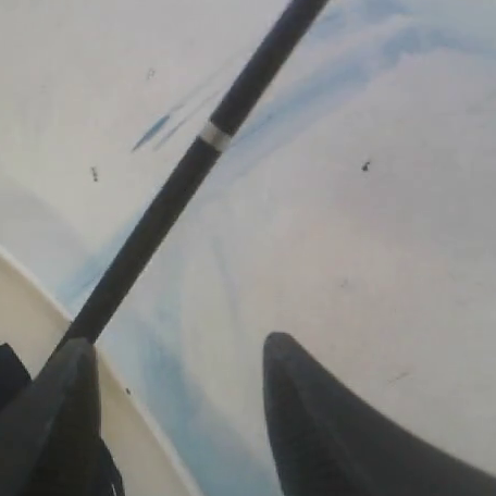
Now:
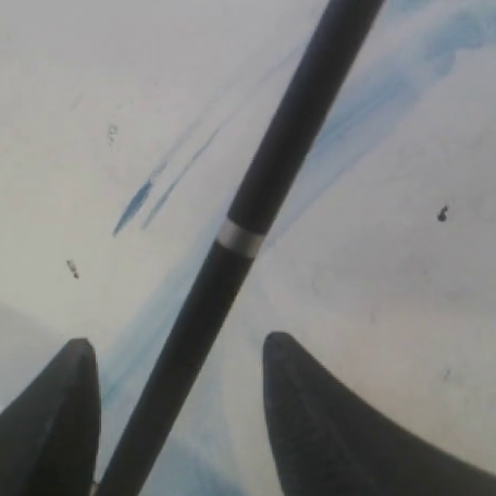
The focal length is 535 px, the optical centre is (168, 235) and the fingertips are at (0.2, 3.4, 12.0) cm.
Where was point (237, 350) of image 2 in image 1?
[200, 249]
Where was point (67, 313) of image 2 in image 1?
[81, 208]
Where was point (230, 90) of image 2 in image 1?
[240, 56]
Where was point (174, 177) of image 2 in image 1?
[186, 115]
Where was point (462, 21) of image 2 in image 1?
[409, 33]
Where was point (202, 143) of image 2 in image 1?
[213, 92]
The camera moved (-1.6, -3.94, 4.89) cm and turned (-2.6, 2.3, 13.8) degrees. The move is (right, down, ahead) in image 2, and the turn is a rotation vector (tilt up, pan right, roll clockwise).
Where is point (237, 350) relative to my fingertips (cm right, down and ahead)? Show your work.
Same point in image 1: (200, 249)
Lens distortion: small
With the camera's turn undone = (200, 249) rotated by (2.6, -2.3, -13.8) degrees = (178, 219)
Parallax in y = 219 - 350 = -131 px
Pixels from centre = 219 - 235 = -16 px
Depth = (focal length * move down - pixels from centre * move ahead) / parallax = (535 * (-3.94) - (-16) * 4.89) / (-131) = (-2107.9 - (-78.24)) / (-131) = -2029.66 / (-131) = 15.5 cm
Right of the camera = (x - centre x) * depth / focal length = (237 - 168) * 15.5 / 535 = 2.0 cm
Down from the camera = (y - centre y) * depth / focal length = (350 - 235) * 15.5 / 535 = 3.3 cm
From the fingertips = (right, down, depth) - fingertips = (2.0, 3.3, 15.5) - (0.2, 3.4, 12.0) = (1.8, -0.1, 3.5) cm
If I closed now, would that point be between the fingertips? no
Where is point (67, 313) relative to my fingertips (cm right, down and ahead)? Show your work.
Same point in image 1: (81, 208)
Lens distortion: small
With the camera's turn undone = (81, 208) rotated by (2.6, -2.3, -13.8) degrees = (52, 208)
Parallax in y = 208 - 313 = -105 px
Pixels from centre = 208 - 235 = -27 px
Depth = (focal length * move down - pixels from centre * move ahead) / parallax = (535 * (-3.94) - (-27) * 4.89) / (-105) = (-2107.9 - (-132.03)) / (-105) = -1975.87 / (-105) = 18.8 cm
Right of the camera = (x - centre x) * depth / focal length = (67 - 168) * 18.8 / 535 = -3.5 cm
Down from the camera = (y - centre y) * depth / focal length = (313 - 235) * 18.8 / 535 = 2.7 cm
From the fingertips = (right, down, depth) - fingertips = (-3.5, 2.7, 18.8) - (0.2, 3.4, 12.0) = (-3.7, -0.7, 6.8) cm
If I closed now, would that point be between the fingertips? no
